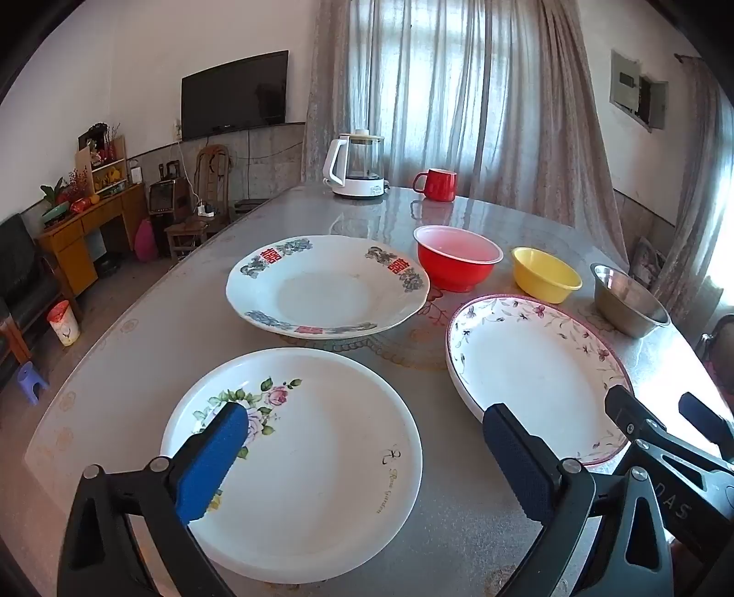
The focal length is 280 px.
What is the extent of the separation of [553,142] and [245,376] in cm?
202.3

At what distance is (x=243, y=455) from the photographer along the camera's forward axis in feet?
0.496

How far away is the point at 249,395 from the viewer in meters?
0.182

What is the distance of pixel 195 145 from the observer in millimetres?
1677

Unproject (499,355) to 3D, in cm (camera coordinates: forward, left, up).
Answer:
(23.7, -12.2, -3.1)

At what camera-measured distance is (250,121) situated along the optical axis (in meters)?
1.577

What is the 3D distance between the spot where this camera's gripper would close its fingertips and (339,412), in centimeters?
5.7

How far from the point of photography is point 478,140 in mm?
1443

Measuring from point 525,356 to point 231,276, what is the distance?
294 mm

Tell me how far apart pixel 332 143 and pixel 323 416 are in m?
0.607

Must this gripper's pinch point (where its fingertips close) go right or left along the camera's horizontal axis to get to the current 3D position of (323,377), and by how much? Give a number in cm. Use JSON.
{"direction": "left", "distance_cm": 2.9}

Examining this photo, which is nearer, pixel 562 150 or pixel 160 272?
pixel 562 150

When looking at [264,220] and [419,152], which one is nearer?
[264,220]

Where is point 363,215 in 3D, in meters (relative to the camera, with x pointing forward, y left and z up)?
(0.547, 0.003, 0.215)

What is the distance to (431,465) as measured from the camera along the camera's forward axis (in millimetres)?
162

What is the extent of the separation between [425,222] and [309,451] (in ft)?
1.627

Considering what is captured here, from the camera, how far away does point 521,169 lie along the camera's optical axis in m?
1.423

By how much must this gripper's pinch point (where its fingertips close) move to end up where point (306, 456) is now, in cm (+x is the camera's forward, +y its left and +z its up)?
(2.6, 3.6, -4.8)

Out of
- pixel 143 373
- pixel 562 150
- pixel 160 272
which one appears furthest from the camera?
pixel 160 272

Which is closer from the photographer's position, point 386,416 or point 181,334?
point 386,416

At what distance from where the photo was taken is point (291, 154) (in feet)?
5.711

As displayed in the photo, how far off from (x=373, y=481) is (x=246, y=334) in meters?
0.174

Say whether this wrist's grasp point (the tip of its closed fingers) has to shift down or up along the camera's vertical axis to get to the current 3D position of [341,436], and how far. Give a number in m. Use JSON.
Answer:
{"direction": "down", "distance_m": 0.038}

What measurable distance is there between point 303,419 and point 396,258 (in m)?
0.211

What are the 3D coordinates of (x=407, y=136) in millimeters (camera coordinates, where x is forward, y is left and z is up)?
(1521, -270, 1185)

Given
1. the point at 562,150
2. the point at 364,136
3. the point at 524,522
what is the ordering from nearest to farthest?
1. the point at 524,522
2. the point at 364,136
3. the point at 562,150

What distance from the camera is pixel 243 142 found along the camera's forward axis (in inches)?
66.68
